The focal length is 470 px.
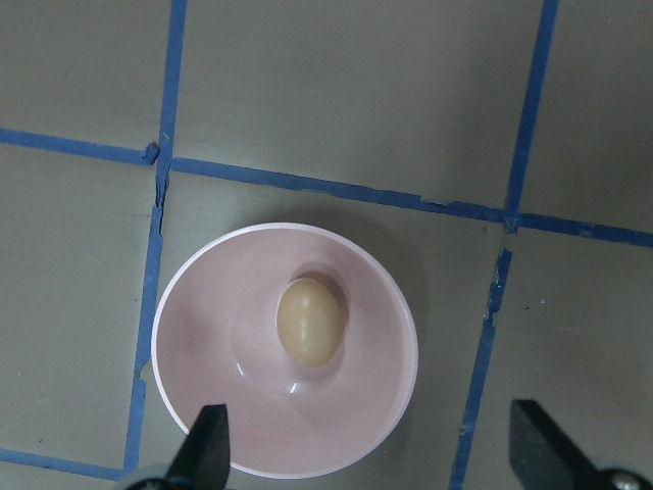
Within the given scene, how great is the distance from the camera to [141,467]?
13.17 inches

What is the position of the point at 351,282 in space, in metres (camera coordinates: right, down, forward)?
(0.013, 0.024, 0.302)

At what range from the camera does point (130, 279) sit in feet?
1.03

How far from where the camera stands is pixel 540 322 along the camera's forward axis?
0.31 metres

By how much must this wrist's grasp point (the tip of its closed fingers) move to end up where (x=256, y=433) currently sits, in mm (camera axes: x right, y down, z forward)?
(-56, 53, 118)

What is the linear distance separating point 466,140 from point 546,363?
0.16 m

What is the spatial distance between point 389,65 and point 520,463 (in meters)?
0.23

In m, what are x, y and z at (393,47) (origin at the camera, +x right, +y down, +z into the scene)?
(0.038, -0.120, 0.288)

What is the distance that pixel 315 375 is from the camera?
31.3 cm

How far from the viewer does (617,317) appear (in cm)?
31.2

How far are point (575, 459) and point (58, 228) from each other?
12.36 inches

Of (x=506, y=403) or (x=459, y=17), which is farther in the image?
(x=506, y=403)

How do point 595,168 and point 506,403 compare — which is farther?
point 506,403

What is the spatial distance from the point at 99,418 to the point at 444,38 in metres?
0.34

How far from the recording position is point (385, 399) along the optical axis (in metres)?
0.28

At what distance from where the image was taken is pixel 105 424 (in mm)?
330

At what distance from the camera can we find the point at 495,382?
320 millimetres

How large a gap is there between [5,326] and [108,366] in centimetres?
7.5

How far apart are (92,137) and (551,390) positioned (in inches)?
13.60

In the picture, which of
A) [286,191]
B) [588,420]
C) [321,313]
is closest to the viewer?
[321,313]

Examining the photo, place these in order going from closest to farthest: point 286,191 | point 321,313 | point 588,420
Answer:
point 321,313, point 286,191, point 588,420

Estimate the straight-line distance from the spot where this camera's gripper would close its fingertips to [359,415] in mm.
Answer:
135

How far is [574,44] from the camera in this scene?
28.6 cm

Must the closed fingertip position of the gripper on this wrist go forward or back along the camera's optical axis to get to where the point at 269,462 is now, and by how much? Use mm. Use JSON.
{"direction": "forward", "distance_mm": 105}

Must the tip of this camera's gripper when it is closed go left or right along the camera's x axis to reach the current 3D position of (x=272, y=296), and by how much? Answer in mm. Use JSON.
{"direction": "left", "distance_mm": 50}

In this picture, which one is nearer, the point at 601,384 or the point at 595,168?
the point at 595,168

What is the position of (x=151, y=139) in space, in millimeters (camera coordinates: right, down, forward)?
(-114, -66, 299)
